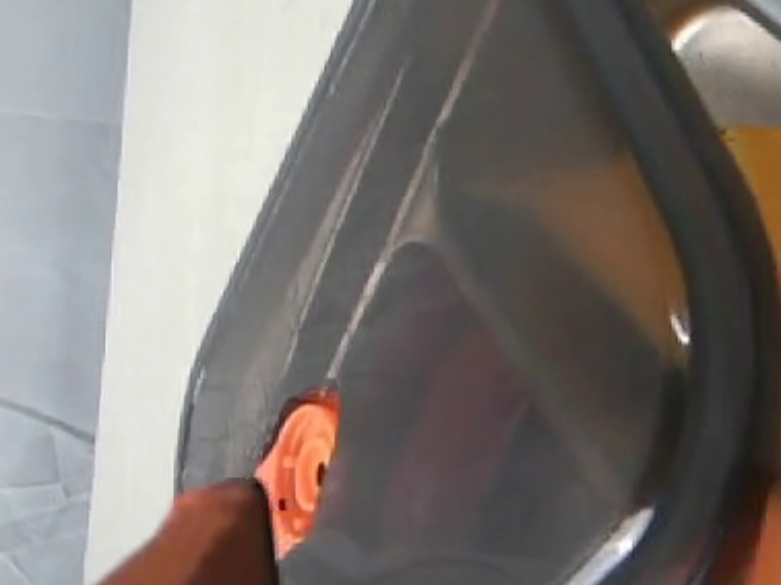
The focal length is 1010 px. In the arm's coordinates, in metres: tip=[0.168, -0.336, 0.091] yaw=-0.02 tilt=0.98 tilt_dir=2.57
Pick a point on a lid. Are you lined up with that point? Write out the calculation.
Lid: at (567, 385)
Going straight down, the gripper lands at: (602, 542)
Offset right in the picture ≈ -0.011 m
Offset up in the picture ≈ 0.020 m
Picture right, in the arm's axes = (cos(yaw), sin(yaw)) = (cos(-0.02), sin(-0.02)) = (1.000, -0.020)
Picture up, in the arm's axes = (-sin(yaw), cos(yaw)) = (0.020, 1.000)
Move = offset right × picture right + offset up × picture up = -0.011 × (1.000, -0.020) + 0.020 × (0.020, 1.000) = (-0.011, 0.020) m
Target = tip + move = (0.168, -0.336) + (-0.011, 0.020) = (0.157, -0.316) m
Length of the move = √((-0.011)² + 0.020²) = 0.023 m
Lined up (within 0.02 m)? 0.023 ≥ 0.02, so no
